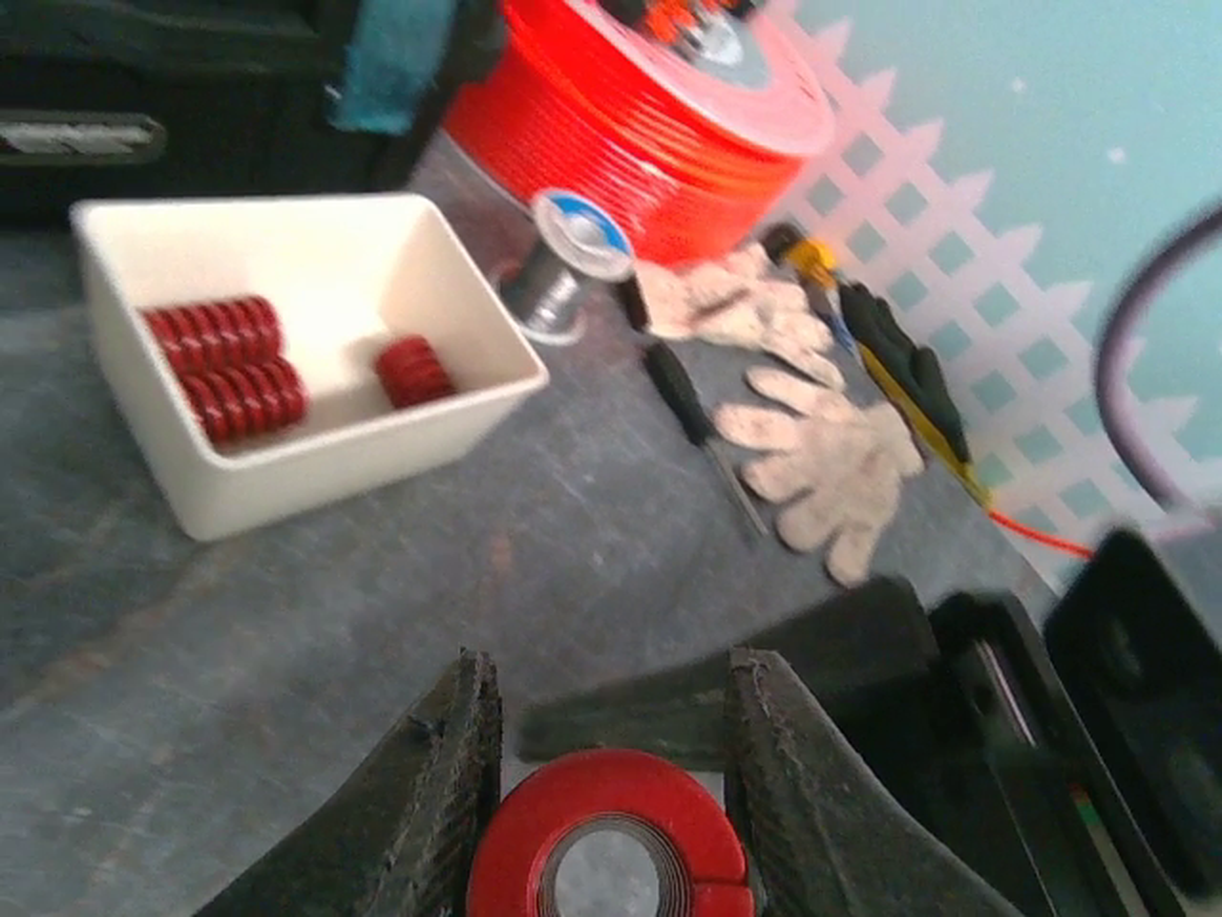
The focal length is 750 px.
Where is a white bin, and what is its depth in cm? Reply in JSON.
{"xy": [287, 488], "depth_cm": 27.4}
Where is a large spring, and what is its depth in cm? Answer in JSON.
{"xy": [608, 841], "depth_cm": 7.7}
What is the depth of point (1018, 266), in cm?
64.1
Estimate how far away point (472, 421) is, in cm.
31.3
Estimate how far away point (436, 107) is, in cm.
38.1
